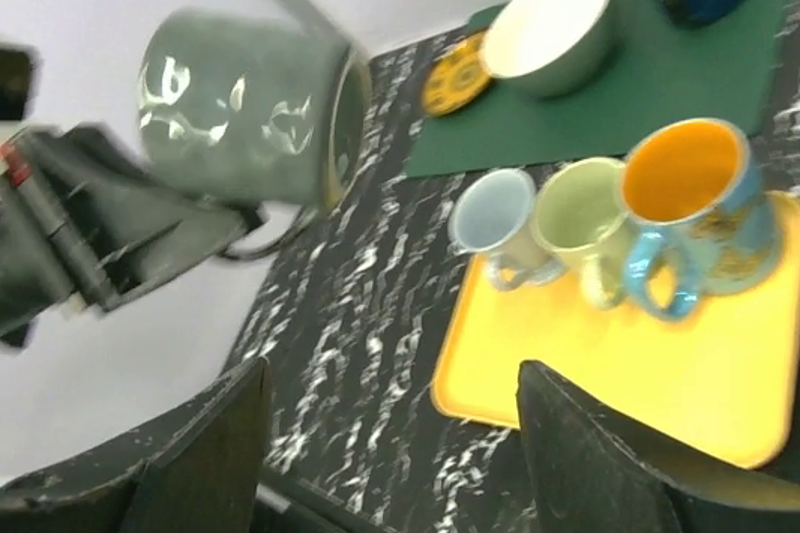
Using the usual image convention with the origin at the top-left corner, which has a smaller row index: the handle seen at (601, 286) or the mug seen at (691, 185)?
the mug
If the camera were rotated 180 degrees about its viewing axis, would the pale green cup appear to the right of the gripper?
no
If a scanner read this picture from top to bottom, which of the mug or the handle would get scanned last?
the handle
